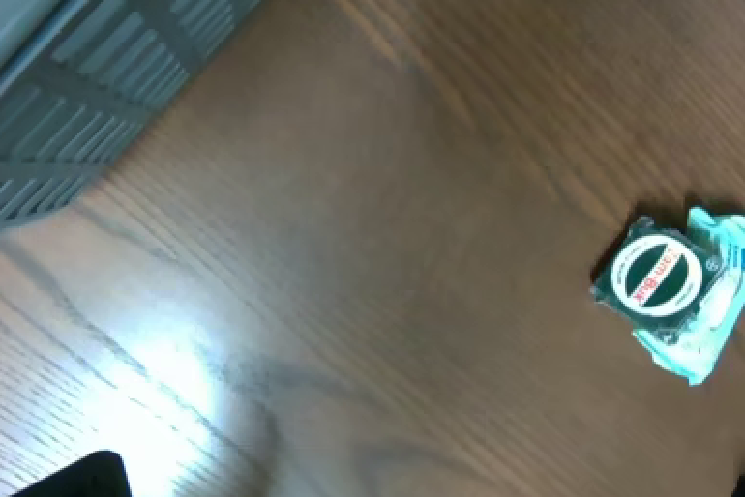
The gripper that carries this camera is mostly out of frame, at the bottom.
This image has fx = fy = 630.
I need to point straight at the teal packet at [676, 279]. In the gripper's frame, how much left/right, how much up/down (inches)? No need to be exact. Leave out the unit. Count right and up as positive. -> 6, -5
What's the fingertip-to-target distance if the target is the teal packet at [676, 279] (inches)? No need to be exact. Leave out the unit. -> 14
